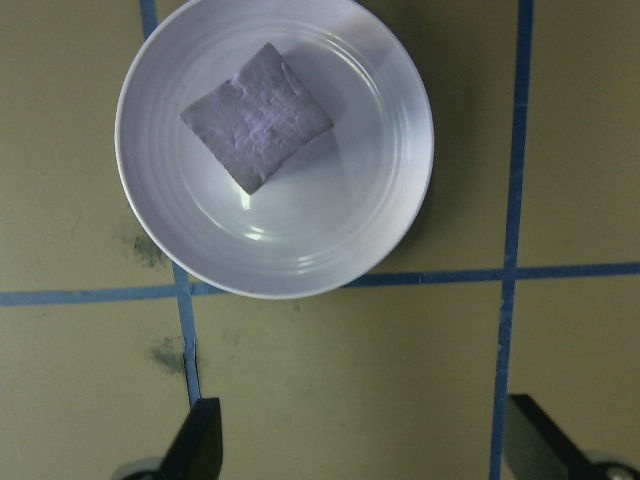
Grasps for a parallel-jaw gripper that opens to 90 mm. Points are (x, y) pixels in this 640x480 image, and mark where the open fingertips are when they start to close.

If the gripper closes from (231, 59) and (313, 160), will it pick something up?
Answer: Yes

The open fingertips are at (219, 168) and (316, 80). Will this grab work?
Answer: Yes

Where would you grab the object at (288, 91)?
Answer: [[211, 163], [316, 73]]

